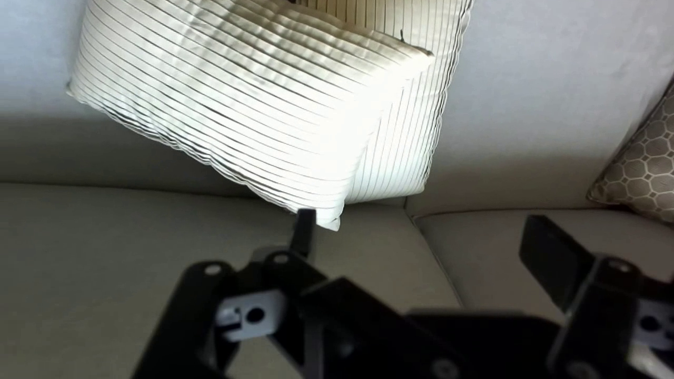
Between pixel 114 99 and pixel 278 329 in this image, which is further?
pixel 114 99

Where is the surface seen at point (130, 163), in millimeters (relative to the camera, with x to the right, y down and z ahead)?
(-333, -43, 613)

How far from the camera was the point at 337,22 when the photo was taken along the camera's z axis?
0.446 metres

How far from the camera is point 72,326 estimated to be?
1.381 ft

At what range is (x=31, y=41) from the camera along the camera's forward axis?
518mm

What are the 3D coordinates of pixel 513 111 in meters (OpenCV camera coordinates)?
(0.362, -0.166, 0.808)

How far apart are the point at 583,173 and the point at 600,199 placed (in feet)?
0.317

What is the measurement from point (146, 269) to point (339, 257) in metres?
0.281

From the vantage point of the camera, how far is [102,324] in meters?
0.431

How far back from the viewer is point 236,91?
0.450m

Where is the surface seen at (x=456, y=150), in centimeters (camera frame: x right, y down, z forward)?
(24.3, -8.3, 80.7)

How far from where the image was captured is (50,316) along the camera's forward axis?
0.424 metres

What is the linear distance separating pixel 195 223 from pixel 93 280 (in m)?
0.164

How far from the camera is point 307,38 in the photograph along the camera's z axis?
0.435 m

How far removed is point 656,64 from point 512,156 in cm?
39.2

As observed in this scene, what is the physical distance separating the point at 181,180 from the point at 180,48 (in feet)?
0.876

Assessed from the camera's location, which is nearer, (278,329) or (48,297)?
(278,329)

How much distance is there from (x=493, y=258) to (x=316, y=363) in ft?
2.311

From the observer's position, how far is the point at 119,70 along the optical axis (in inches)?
18.51

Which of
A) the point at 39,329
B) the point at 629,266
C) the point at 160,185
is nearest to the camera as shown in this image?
the point at 629,266

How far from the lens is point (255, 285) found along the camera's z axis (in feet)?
0.370

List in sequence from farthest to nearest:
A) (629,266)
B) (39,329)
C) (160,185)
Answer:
1. (160,185)
2. (39,329)
3. (629,266)

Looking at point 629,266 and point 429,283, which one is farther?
point 429,283
